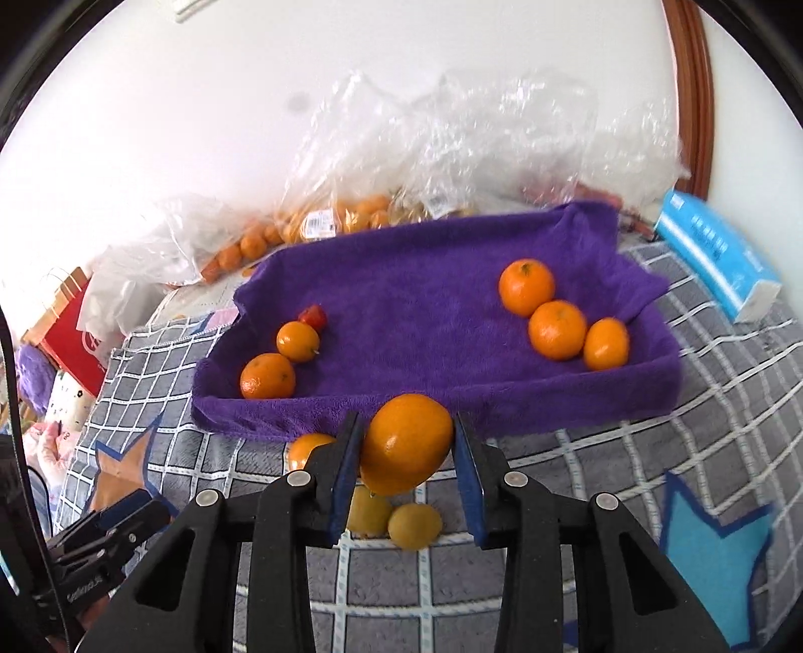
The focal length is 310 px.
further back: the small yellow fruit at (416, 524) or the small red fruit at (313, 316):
The small red fruit
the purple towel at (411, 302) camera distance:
259 millimetres
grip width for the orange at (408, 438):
29 millimetres
